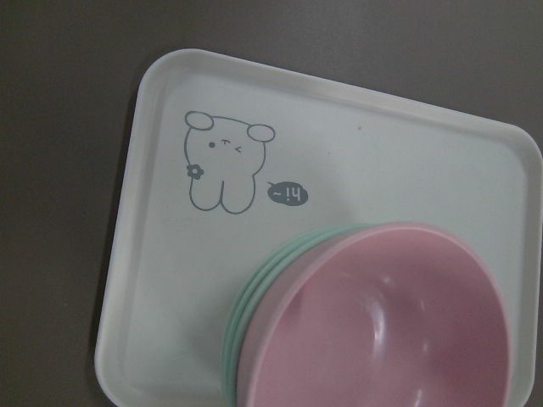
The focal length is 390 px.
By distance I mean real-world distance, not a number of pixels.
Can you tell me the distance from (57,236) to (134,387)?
10.0cm

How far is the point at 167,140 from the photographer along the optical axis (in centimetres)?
24.8

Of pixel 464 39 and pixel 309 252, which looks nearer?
pixel 309 252

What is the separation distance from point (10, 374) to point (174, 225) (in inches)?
4.74

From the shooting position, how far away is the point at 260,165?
263mm

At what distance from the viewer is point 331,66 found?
0.28 metres

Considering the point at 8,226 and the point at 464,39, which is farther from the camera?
the point at 464,39

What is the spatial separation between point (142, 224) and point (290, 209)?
0.313ft

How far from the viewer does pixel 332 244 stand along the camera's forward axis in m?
0.18

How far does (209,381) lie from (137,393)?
42 millimetres

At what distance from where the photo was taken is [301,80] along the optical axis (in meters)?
0.27

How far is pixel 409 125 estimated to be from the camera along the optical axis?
0.29 meters

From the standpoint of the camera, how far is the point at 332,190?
27.4cm

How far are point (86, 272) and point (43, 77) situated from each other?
0.389 feet

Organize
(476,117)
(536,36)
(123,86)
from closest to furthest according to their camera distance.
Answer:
(123,86) → (476,117) → (536,36)

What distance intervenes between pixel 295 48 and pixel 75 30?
141mm

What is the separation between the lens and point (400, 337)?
249 mm

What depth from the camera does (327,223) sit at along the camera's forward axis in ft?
0.89

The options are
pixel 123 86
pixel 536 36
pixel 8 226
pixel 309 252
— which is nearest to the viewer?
pixel 309 252

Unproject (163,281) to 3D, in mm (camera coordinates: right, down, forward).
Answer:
(-66, 47, 241)

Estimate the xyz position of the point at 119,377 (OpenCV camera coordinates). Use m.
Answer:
(-0.089, 0.100, 0.229)

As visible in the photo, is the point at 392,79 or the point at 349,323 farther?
the point at 392,79

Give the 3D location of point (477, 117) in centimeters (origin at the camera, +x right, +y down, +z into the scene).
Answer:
(15.9, -6.8, 30.5)
